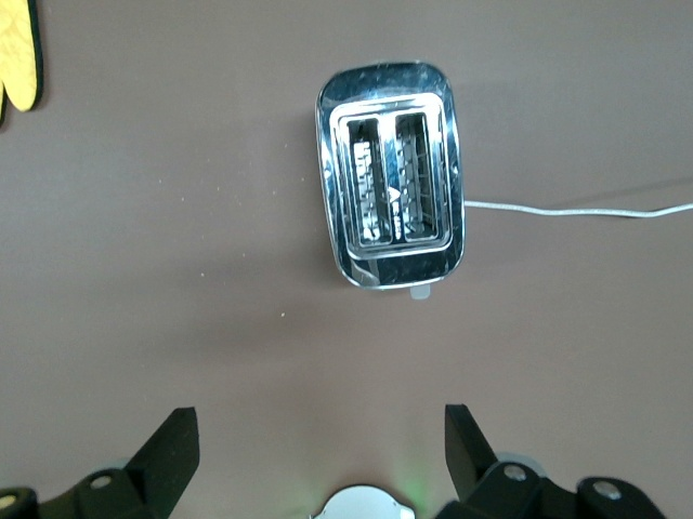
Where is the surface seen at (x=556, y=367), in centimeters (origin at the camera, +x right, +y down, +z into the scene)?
(34.4, 17.6, 69.2)

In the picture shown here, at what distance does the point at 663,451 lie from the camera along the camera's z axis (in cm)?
71.9

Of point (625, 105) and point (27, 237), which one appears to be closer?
point (625, 105)

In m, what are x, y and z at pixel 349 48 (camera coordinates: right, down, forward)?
(0.000, -0.308, 0.601)

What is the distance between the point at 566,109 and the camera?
614 mm

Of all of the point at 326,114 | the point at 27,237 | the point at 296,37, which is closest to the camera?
the point at 326,114

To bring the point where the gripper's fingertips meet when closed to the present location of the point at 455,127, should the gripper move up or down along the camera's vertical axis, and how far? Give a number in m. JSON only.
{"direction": "up", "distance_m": 0.204}

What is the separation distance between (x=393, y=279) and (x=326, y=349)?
0.844 feet

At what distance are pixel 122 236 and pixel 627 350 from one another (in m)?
0.837

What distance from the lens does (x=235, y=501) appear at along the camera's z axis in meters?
0.743

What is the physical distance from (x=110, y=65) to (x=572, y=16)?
0.669m

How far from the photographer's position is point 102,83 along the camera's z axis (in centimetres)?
61.2

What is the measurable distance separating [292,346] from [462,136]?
42.3cm

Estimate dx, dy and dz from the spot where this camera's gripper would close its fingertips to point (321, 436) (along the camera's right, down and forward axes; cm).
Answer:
(-3.7, 24.2, 55.5)

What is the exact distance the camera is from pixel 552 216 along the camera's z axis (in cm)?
64.4

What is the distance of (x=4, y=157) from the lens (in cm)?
63.3

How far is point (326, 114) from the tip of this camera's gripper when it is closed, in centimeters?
35.6

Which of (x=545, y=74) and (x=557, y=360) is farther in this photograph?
(x=557, y=360)

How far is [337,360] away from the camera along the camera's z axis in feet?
2.273

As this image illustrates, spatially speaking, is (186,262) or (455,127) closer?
(455,127)

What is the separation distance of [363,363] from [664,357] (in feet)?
1.635

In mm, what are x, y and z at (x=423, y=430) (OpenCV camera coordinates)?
(128, 291, 716)

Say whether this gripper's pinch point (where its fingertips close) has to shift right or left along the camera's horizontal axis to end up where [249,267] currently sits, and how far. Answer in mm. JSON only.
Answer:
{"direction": "left", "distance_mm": 147}

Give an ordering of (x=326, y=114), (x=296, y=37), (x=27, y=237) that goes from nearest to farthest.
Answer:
(x=326, y=114), (x=296, y=37), (x=27, y=237)

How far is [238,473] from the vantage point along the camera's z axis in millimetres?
733

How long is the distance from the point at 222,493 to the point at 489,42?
33.77 inches

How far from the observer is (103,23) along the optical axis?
597mm
